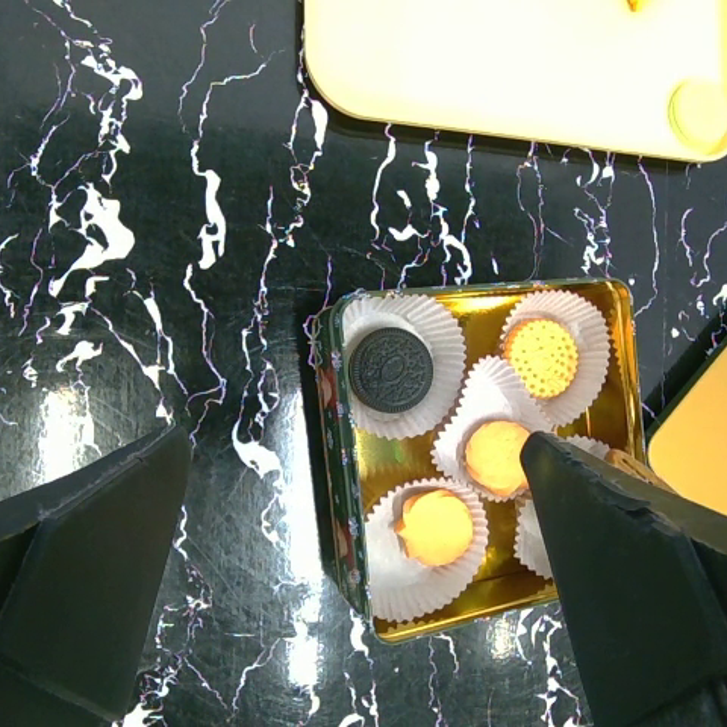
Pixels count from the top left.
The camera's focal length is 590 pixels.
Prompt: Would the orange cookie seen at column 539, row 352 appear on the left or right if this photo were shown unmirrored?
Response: right

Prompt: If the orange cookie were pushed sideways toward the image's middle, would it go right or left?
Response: left

